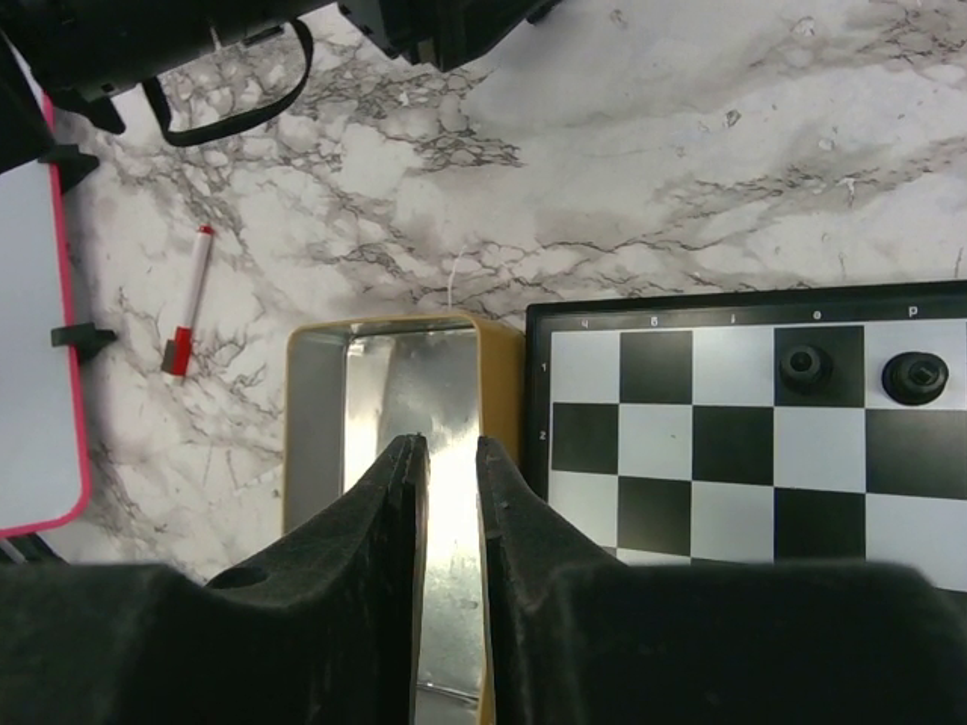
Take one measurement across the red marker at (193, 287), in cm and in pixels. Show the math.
Real size ~ 10.5 cm
Opposite edges: (172, 373), (209, 225)
Size in the image = sqrt((209 - 172)**2 + (373 - 225)**2) = 153 px
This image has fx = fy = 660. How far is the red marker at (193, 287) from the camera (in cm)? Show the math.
Distance from the camera = focal length * real size / size in the image = 660 * 10.5 / 153 = 45.3 cm
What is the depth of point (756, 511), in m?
0.26
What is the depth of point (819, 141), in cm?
27.4
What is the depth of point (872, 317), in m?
0.25
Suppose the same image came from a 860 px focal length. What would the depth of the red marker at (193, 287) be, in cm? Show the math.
Distance from the camera = focal length * real size / size in the image = 860 * 10.5 / 153 = 59.0 cm
